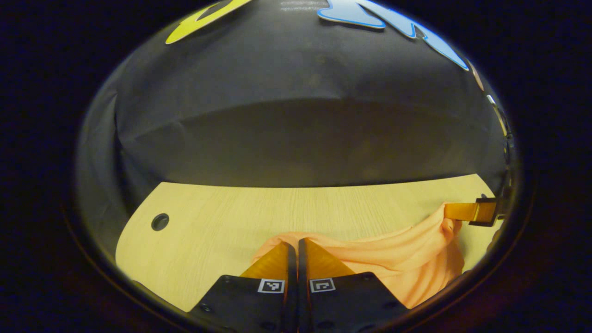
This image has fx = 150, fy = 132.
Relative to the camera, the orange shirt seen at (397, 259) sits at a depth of 12 cm.
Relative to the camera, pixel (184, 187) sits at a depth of 29 cm.
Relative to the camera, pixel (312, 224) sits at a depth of 21 cm.
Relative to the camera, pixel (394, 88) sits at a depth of 16 cm.
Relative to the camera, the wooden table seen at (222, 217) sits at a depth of 22 cm.
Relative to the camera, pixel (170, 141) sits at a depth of 24 cm.
